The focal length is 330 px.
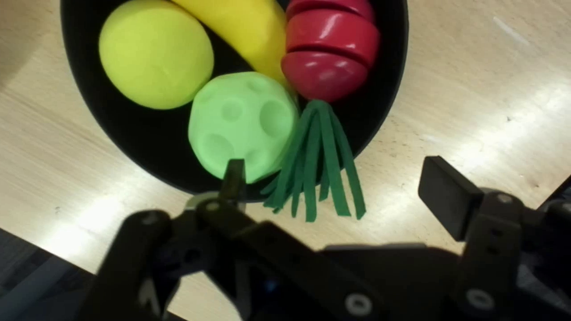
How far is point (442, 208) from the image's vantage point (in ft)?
0.46

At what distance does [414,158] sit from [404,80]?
5.7 centimetres

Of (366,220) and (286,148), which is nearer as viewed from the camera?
(286,148)

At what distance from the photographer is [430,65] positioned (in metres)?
0.22

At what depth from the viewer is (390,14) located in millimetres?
162

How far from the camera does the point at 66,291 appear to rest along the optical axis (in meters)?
1.40

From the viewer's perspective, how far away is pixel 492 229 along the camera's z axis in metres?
0.09

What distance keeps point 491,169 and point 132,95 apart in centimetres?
24.6

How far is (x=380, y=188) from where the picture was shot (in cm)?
25.1

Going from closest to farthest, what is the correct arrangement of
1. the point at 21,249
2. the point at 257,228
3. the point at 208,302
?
the point at 257,228 < the point at 208,302 < the point at 21,249

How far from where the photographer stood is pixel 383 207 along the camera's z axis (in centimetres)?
25.6

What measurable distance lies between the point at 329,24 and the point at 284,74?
0.119 feet

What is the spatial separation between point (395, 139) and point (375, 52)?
0.08 meters

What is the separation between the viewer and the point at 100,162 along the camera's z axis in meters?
0.26

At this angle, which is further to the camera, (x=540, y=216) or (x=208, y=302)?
(x=208, y=302)

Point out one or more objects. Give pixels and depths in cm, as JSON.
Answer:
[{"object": "yellow ball", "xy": [156, 54], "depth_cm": 16.3}, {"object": "pale green cratered ball", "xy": [242, 122], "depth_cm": 16.4}, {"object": "banana", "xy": [250, 31], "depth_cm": 17.7}]

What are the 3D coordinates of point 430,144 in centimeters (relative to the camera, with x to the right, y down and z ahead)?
(10.4, -1.3, 23.8)

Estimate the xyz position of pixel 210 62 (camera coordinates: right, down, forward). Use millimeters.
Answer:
(-44, -57, 188)
